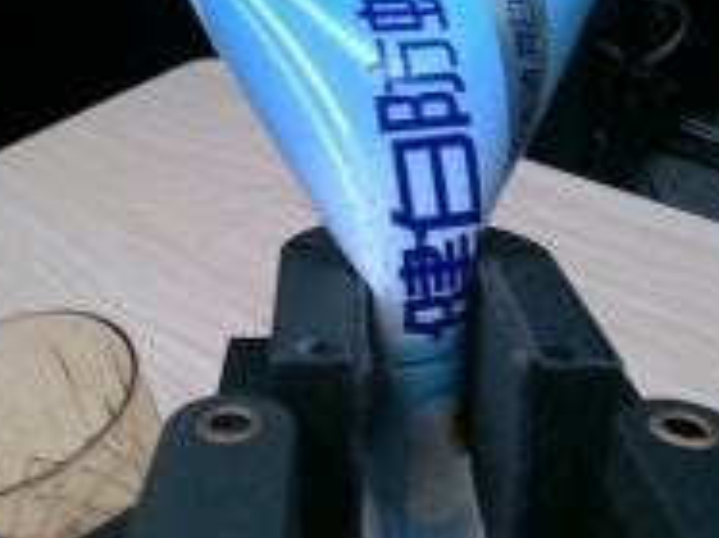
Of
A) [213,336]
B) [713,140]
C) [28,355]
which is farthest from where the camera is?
[713,140]

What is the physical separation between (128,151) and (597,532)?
1.782ft

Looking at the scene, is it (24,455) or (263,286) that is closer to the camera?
(24,455)

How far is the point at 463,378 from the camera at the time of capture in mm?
95

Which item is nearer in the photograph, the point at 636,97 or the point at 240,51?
the point at 240,51

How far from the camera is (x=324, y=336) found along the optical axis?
78 mm

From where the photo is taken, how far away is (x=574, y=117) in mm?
1487

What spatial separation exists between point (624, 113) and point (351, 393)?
1.653 meters

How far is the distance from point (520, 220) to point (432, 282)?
15.14 inches

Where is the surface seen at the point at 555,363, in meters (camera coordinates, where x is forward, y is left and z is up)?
(0.074, -0.017, -0.008)

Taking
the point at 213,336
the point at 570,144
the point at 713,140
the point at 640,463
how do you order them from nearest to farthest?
the point at 640,463
the point at 213,336
the point at 570,144
the point at 713,140

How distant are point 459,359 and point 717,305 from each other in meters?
0.338

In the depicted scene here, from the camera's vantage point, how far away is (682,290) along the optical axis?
40.5cm

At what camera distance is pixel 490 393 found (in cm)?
8.6

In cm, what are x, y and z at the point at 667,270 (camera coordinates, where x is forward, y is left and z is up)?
(41.7, -15.0, -0.1)

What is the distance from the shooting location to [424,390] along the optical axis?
0.309ft

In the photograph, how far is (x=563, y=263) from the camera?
43.2 cm

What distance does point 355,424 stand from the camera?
0.253ft

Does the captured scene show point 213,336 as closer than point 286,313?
No

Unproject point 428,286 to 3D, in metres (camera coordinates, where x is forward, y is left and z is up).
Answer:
(0.091, -0.007, -0.002)

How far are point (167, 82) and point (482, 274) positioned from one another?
618 millimetres

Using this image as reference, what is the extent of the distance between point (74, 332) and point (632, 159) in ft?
5.016

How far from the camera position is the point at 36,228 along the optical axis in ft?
1.675
